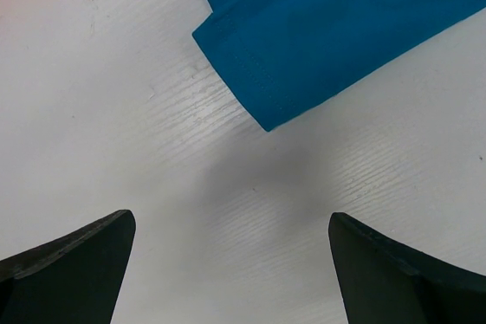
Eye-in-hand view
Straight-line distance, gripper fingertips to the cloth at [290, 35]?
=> Approximately 10.7 cm.
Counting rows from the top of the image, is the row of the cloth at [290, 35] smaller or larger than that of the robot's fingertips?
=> Smaller.
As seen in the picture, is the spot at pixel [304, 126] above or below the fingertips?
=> Above.
